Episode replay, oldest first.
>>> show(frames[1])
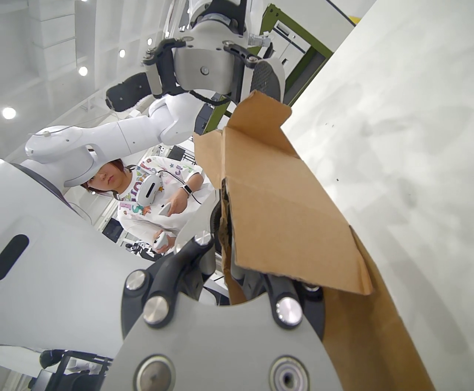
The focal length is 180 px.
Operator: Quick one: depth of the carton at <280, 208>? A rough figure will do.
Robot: ~9 cm
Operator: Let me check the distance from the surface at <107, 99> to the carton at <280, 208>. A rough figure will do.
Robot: ~15 cm
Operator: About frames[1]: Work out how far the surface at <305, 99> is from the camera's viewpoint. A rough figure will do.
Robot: ~44 cm
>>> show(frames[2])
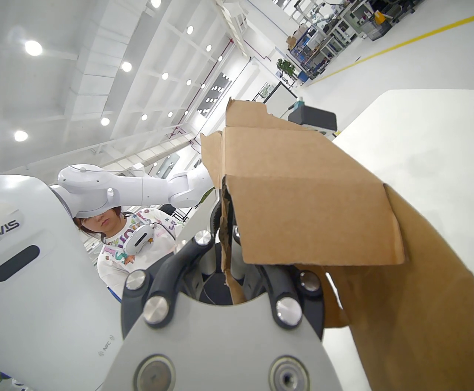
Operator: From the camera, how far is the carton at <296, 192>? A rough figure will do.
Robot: ~8 cm
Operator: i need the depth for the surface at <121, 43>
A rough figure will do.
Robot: ~358 cm
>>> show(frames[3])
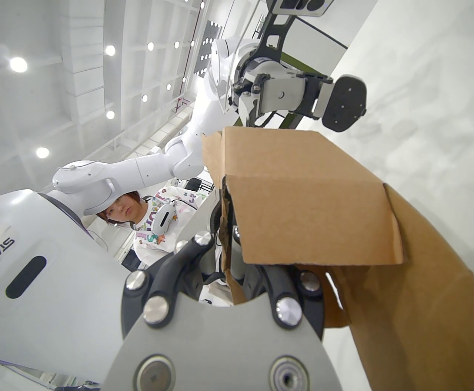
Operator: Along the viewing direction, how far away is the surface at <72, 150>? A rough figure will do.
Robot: ~371 cm
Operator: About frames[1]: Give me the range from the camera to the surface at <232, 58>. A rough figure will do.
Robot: ~15 cm
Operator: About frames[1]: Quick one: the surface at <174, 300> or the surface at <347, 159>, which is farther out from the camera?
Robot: the surface at <347, 159>
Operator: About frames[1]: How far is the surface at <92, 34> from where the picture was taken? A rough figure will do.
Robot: ~331 cm
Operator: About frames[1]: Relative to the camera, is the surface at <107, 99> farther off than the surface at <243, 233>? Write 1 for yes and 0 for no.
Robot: 1
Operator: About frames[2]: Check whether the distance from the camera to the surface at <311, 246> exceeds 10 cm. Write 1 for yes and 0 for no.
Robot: 0
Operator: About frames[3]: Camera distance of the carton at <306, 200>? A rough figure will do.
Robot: ~8 cm
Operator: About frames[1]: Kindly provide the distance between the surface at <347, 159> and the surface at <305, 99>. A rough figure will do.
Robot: ~26 cm
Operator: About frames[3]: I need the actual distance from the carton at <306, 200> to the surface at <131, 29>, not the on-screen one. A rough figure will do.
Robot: ~558 cm
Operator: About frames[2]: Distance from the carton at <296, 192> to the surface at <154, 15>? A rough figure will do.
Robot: ~550 cm
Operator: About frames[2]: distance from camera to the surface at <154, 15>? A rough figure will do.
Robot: ~364 cm
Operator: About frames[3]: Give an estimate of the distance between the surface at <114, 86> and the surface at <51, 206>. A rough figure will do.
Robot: ~508 cm
